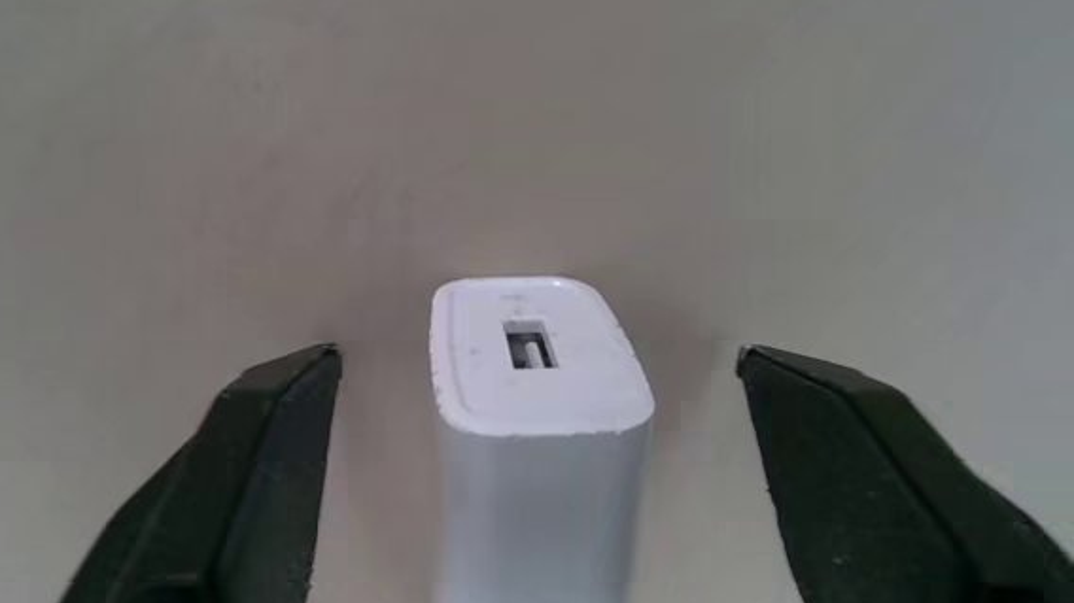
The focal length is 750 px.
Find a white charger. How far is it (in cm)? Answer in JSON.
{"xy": [539, 499], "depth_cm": 8.1}
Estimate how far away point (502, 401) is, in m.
0.082
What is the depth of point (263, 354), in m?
0.108
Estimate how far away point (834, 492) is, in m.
0.081
